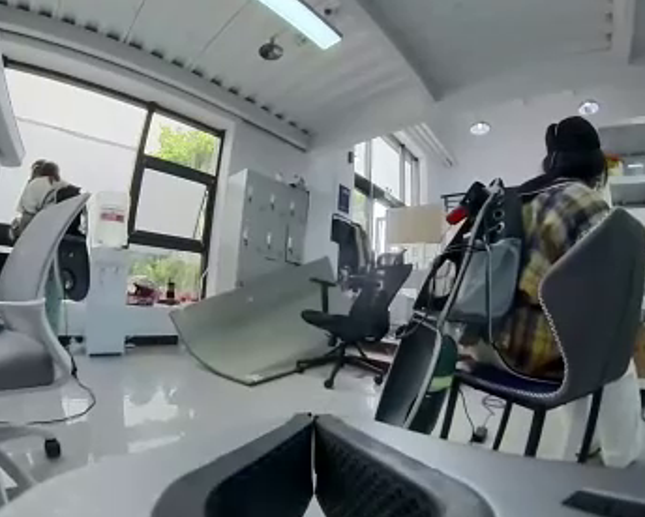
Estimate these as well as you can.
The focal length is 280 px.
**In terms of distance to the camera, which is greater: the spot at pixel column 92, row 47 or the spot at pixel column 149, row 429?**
the spot at pixel column 92, row 47

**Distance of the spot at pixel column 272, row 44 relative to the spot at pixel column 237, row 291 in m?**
2.1 m

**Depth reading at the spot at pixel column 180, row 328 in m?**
2.0 m

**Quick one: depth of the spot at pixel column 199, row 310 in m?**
2.2 m

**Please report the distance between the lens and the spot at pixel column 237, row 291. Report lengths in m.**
2.5 m

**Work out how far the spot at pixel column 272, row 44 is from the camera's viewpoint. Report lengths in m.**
2.0 m

